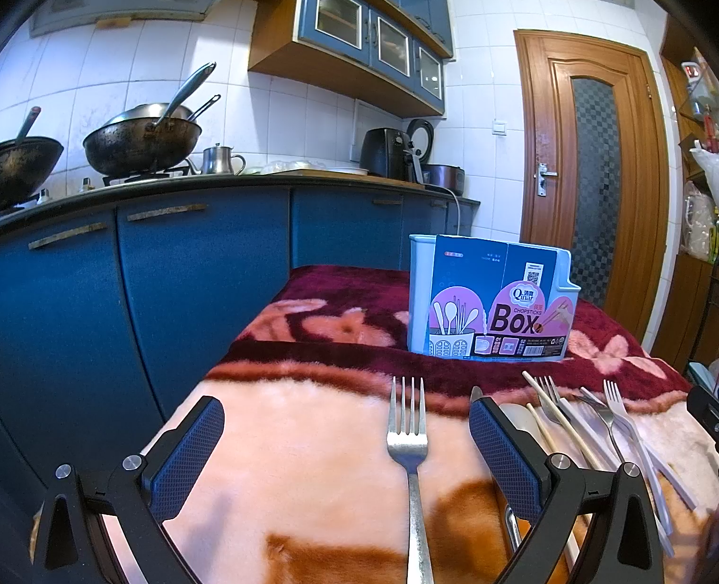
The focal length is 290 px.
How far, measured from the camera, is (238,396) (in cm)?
19.7

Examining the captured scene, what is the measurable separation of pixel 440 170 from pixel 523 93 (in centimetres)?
71.3

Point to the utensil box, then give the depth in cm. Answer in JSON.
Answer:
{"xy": [493, 303], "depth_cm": 24.4}

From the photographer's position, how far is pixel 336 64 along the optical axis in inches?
35.07

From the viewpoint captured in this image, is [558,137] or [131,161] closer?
[131,161]

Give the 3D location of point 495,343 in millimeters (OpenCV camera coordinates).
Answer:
(131, 47, 255)

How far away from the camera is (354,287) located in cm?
45.9

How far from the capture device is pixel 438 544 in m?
0.10

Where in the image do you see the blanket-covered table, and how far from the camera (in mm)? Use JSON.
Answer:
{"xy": [309, 440], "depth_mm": 162}

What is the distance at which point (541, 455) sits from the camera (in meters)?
0.07

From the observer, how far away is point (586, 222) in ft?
3.69

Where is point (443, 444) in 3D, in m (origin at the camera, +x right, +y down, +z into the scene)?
(0.054, 0.096, 0.162)

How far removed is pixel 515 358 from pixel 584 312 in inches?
10.86

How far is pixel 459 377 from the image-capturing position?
0.23 meters

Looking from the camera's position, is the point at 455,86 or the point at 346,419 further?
the point at 455,86

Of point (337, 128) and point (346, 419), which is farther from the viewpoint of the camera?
point (337, 128)

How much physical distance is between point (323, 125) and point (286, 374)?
51.99 inches

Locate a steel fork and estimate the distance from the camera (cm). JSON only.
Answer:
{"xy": [410, 445], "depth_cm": 16.1}

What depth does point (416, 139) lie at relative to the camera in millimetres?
1483

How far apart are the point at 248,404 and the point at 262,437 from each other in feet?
0.12
